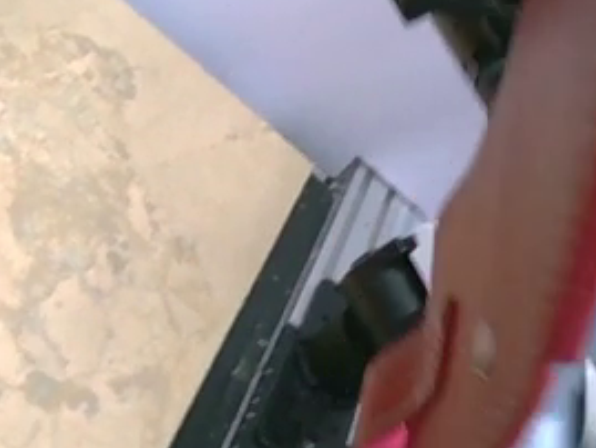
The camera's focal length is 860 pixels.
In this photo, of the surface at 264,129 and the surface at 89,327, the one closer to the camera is the surface at 89,327.
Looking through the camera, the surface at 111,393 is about 22.6 inches away.
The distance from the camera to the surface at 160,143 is 29.9 inches.
